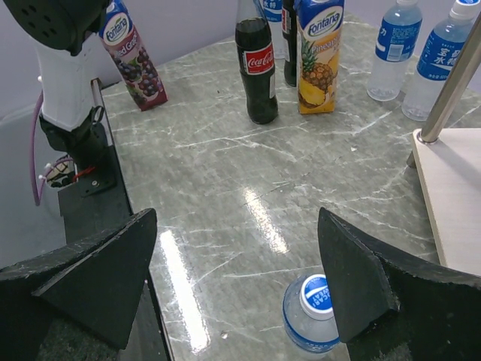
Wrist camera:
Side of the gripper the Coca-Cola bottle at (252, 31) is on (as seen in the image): right
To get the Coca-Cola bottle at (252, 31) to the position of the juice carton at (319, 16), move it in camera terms 0.10 m right, 0.02 m up and 0.01 m back.
